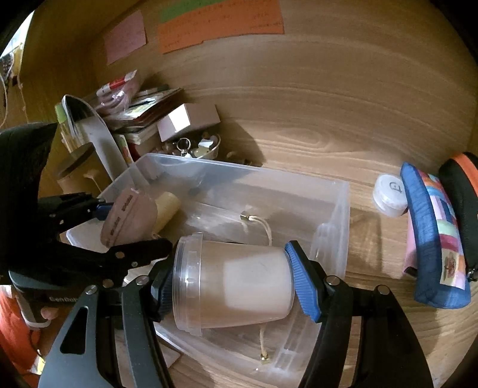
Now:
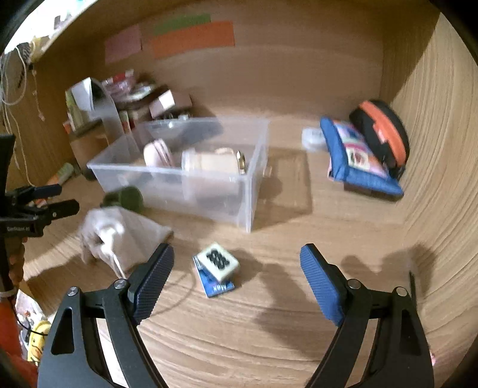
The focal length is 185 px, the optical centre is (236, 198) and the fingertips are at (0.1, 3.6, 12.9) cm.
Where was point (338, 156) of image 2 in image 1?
[430, 266]
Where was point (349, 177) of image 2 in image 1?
[434, 298]
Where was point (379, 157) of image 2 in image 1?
[471, 261]
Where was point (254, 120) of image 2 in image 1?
[325, 181]
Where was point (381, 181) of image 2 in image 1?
[460, 297]
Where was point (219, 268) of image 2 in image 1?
out of view
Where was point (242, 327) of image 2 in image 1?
out of view
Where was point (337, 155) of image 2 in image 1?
[429, 266]
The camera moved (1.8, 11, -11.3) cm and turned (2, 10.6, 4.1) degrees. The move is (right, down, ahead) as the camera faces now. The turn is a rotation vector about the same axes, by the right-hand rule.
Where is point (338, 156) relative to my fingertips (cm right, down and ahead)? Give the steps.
Match in image 1: (430, 266)
Lens distortion: too large to triangulate
Depth by eye ≈ 22.8 cm
Right of the camera ≈ 14.4 cm
Down from the camera ≈ -6.0 cm
From the fingertips = (right, down, depth) - fingertips = (14.4, -6.0, 22.8) - (0.1, 3.6, 12.9) = (14.3, -9.6, 9.9) cm
If I closed now, would that point be between the fingertips? no
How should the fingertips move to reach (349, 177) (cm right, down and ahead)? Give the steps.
Match in image 1: (434, 298)
Lens distortion: too large to triangulate
Depth by eye ≈ 21.1 cm
Right of the camera ≈ 15.1 cm
Down from the camera ≈ -2.9 cm
From the fingertips = (right, down, depth) - fingertips = (15.1, -2.9, 21.1) - (0.1, 3.6, 12.9) = (15.0, -6.5, 8.2) cm
If I closed now, would that point be between the fingertips? no
